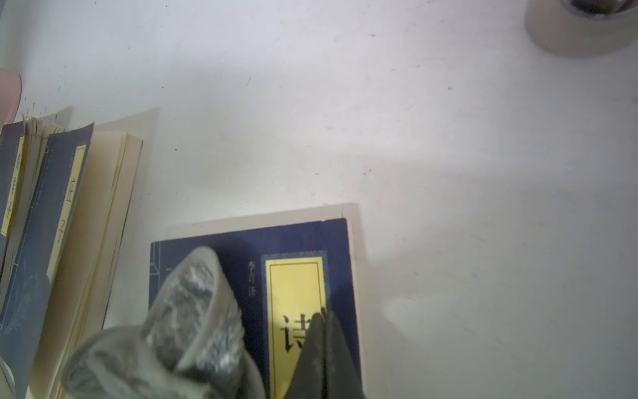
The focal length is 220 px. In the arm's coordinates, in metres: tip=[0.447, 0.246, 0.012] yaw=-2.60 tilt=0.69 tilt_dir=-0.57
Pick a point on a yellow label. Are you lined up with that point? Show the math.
Yellow label: at (295, 288)
Where the gripper would land if lowered straight down: (329, 314)
Error right in the image ≈ -0.015 m
Error up in the image ≈ 0.012 m
Image right, in the arm's axes = (cos(yaw), sin(yaw)) = (cos(-2.60), sin(-2.60)) = (-0.857, -0.516)
Image up, in the arm's axes = (-sin(yaw), cos(yaw)) = (0.516, -0.857)
Move = error right × image right + error up × image up = -0.015 × (-0.857, -0.516) + 0.012 × (0.516, -0.857) = (0.019, -0.003) m
Goal = tip + move = (0.447, 0.246) + (0.019, -0.003) = (0.466, 0.243) m
Distance to move = √(0.019² + (-0.003)²) = 0.019 m
Lined up (within 0.02 m)? 0.019 < 0.02, so yes
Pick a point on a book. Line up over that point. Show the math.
Book: at (286, 255)
Where the gripper would land if lowered straight down: (329, 314)
Error right in the image ≈ -0.020 m
Error up in the image ≈ 0.026 m
Image right, in the arm's axes = (cos(yaw), sin(yaw)) = (cos(-2.60), sin(-2.60)) = (-0.857, -0.516)
Image up, in the arm's axes = (-sin(yaw), cos(yaw)) = (0.516, -0.857)
Move = error right × image right + error up × image up = -0.020 × (-0.857, -0.516) + 0.026 × (0.516, -0.857) = (0.031, -0.012) m
Goal = tip + move = (0.447, 0.246) + (0.031, -0.012) = (0.478, 0.234) m
Distance to move = √(0.031² + (-0.012)²) = 0.033 m
Lined up before moving (within 0.02 m)? 0.033 ≥ 0.02, so no
